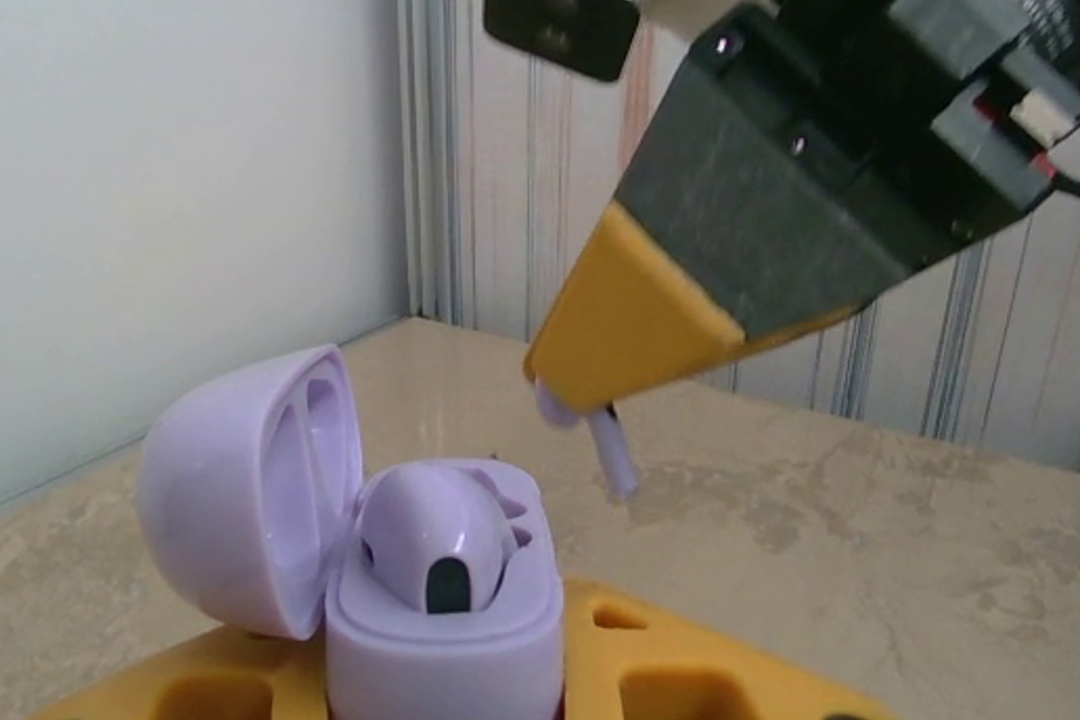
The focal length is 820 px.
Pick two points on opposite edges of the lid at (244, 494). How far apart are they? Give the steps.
Actual size ≈ 2.5 cm
Endpoints: (212, 616), (280, 359)
Size in pixels = √((280 − 212)² + (616 − 359)²) = 266 px
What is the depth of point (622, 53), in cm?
20.9
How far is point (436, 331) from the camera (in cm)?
91.4
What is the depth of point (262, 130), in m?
0.84
